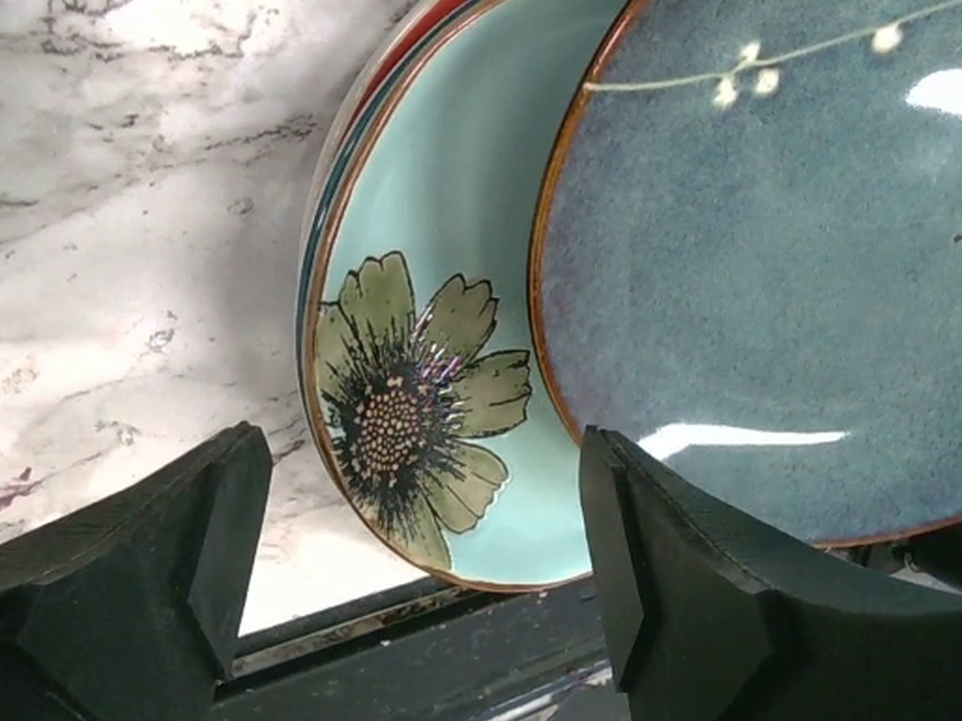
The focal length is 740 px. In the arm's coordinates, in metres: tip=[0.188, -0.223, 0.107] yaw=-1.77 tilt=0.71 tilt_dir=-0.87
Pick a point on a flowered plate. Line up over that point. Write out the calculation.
Flowered plate: pixel (446, 448)
Spot straight below the gripper: (337, 368)
Gap right in the picture ~ 0.037 m
Gap up in the picture ~ -0.036 m
Picture right, in the arm's axes = (cos(yaw), sin(yaw)) = (cos(-1.77), sin(-1.77)) = (-0.198, -0.980)
Picture up, in the arm's axes = (-sin(yaw), cos(yaw)) = (0.980, -0.198)
Move = gap right * picture right + gap up * picture up = 0.037 * (-0.198, -0.980) + (-0.036) * (0.980, -0.198) = (-0.043, -0.029) m
Target = tip + move = (0.188, -0.223) + (-0.043, -0.029) = (0.145, -0.252) m
Length of the move = sqrt((-0.043)**2 + (-0.029)**2) = 0.052 m
Lined up before the move (within 0.02 m)? 0.052 >= 0.02, so no
